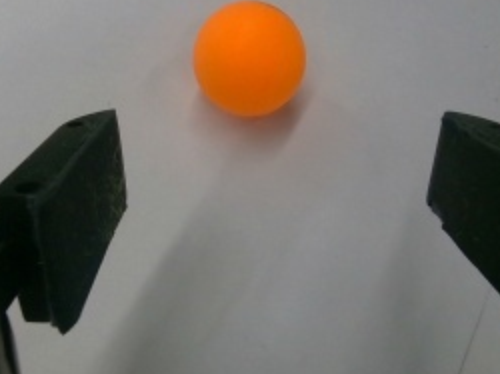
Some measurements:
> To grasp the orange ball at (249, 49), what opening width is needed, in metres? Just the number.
0.037
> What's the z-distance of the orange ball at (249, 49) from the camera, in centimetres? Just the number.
13.7
